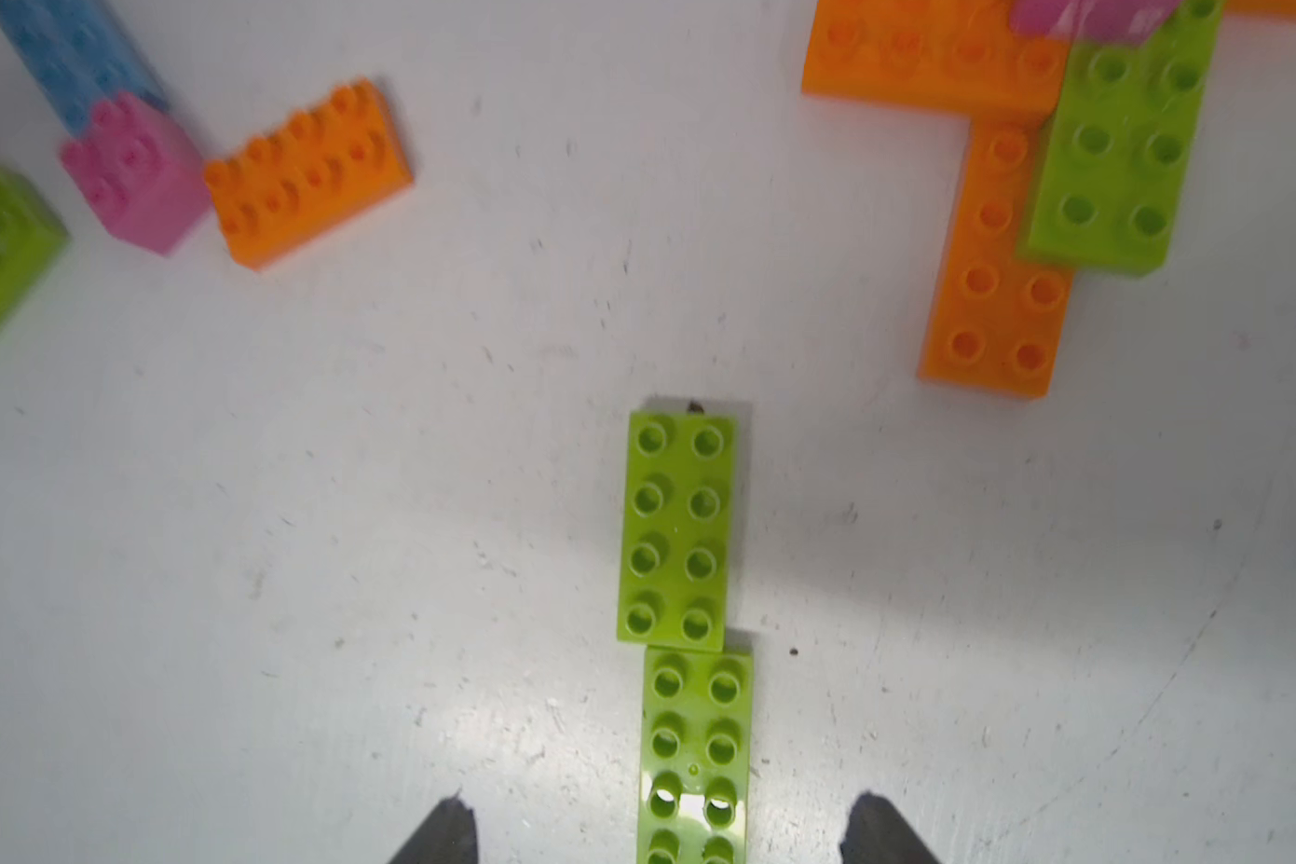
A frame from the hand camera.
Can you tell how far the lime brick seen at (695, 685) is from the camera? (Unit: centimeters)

17.7 cm

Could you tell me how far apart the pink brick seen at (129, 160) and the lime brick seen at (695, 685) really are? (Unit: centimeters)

23.1 cm

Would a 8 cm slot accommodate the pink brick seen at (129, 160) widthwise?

Yes

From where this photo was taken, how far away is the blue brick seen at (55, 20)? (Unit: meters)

0.213 m

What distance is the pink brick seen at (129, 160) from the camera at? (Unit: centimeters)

19.8 cm

